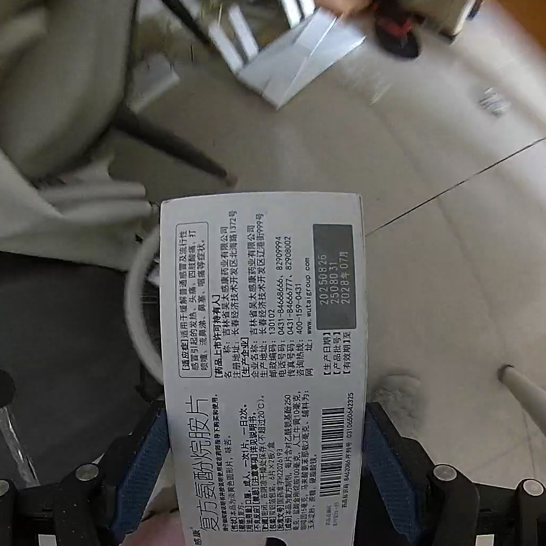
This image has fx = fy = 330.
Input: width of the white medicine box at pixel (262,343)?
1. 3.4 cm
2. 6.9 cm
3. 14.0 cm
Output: 2. 6.9 cm
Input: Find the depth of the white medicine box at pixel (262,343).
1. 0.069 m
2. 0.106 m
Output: 2. 0.106 m
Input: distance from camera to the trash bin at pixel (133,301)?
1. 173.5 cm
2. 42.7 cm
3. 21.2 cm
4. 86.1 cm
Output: 2. 42.7 cm
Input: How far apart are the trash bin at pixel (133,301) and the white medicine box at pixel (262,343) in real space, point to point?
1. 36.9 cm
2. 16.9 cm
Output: 1. 36.9 cm
